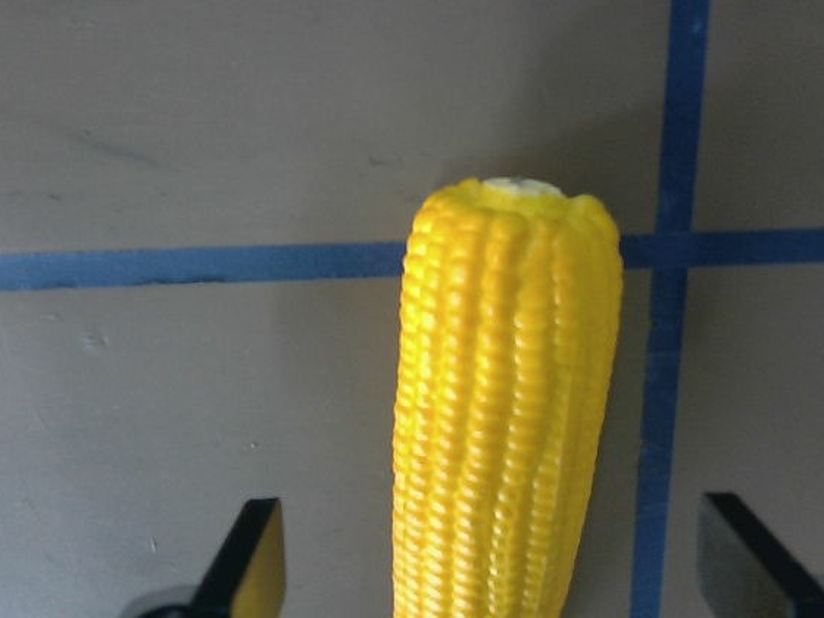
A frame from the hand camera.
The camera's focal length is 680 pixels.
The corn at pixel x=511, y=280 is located 0.059 m from the end effector's fingertips.
